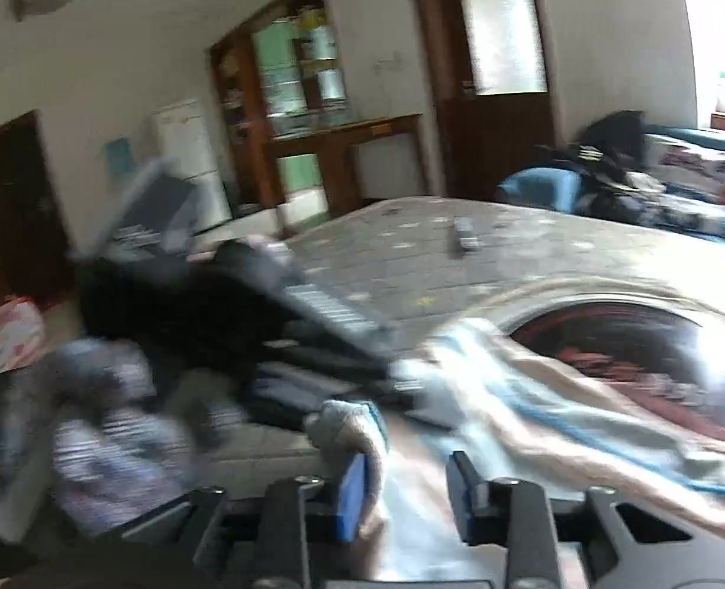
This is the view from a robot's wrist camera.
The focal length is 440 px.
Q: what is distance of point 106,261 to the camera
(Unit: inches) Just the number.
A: 6.2
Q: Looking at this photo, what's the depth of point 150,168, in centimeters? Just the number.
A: 19.5
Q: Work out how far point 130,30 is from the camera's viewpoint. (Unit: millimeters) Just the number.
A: 3518
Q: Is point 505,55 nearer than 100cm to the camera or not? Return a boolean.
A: false
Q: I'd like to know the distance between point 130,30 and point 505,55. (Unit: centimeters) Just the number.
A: 372.1
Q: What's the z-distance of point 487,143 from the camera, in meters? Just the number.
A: 2.487
